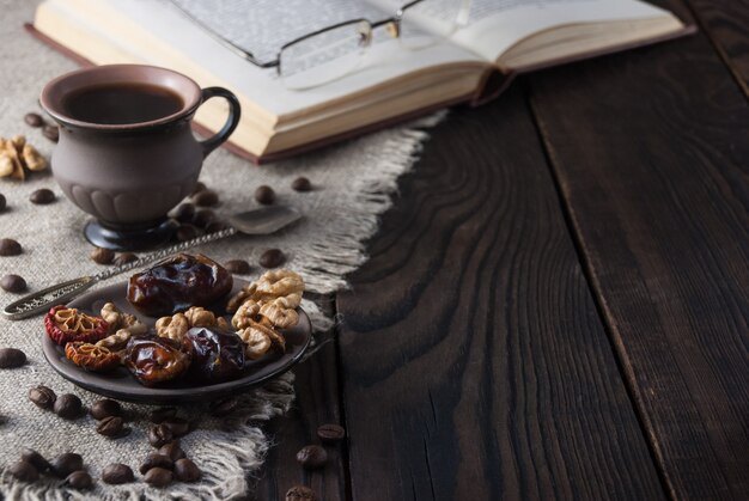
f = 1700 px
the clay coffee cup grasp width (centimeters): 6.9
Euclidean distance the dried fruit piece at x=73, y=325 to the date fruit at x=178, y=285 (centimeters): 4.9
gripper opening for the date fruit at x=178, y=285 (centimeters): 2.2
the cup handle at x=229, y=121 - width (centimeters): 2.0
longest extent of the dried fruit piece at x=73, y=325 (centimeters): 2.5
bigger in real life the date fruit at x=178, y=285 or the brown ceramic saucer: brown ceramic saucer
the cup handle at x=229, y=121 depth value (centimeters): 79.2
